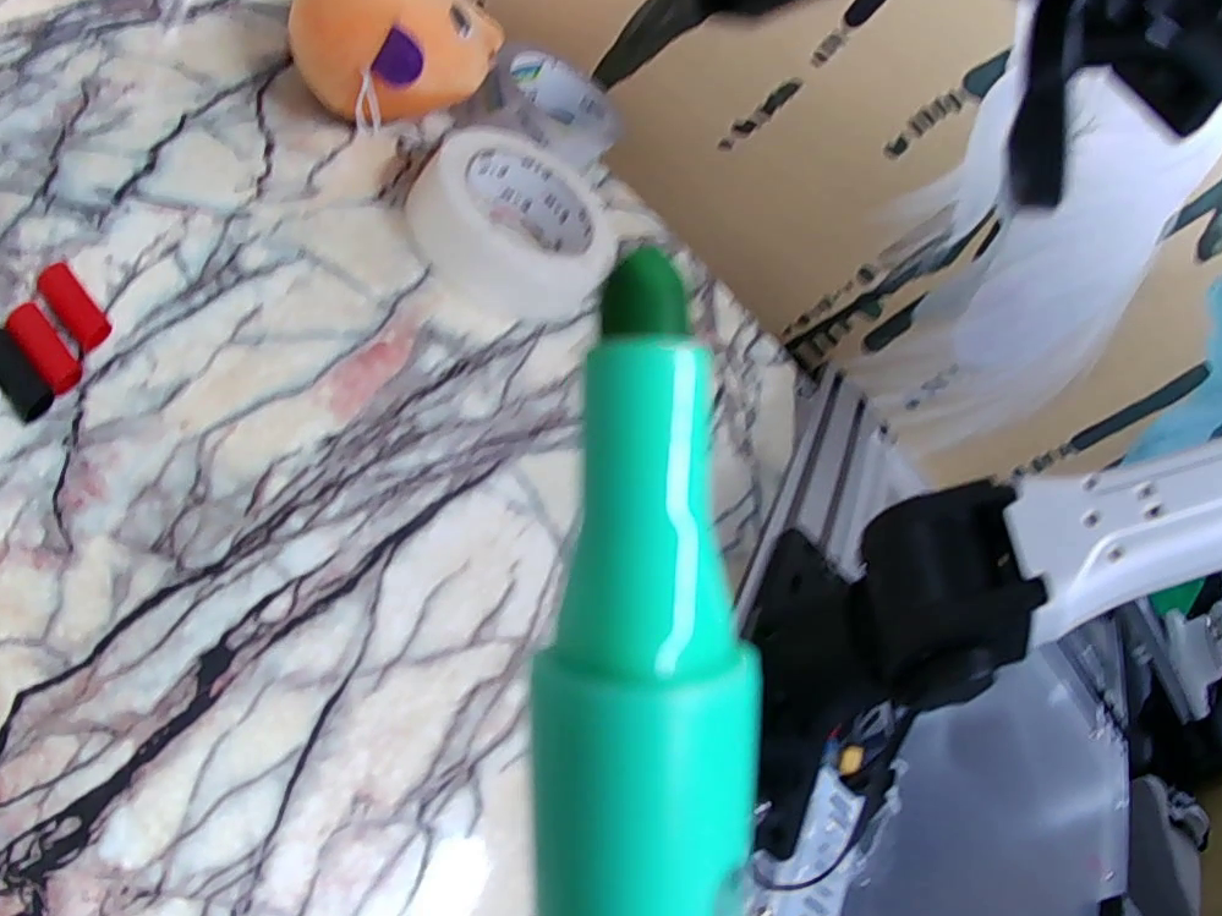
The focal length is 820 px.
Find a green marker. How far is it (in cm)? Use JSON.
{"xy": [650, 674], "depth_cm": 4.5}
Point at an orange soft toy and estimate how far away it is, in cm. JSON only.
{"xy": [393, 44], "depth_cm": 32.9}
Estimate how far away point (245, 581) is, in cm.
26.2
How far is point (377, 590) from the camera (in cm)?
29.6
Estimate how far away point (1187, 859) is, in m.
2.179
